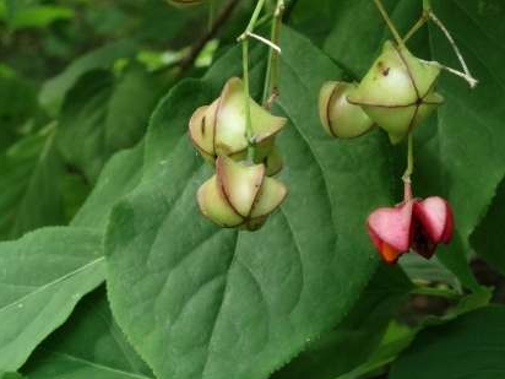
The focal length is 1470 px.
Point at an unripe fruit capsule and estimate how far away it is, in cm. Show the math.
Location: (397, 92)
Edges: (394, 145), (402, 49)
Size in pixels = sqrt((402 - 394)^2 + (145 - 49)^2) = 96 px
Real size: about 1.2 cm
Distance = focal length * real size / size in pixels = 1470 * 1.2 / 96 = 18.4 cm
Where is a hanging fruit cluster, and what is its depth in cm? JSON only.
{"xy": [341, 103], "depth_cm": 19.5}
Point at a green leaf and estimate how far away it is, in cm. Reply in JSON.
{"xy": [234, 272], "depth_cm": 19.7}
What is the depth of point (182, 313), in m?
0.192
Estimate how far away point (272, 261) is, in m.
0.198
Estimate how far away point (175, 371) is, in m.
0.187
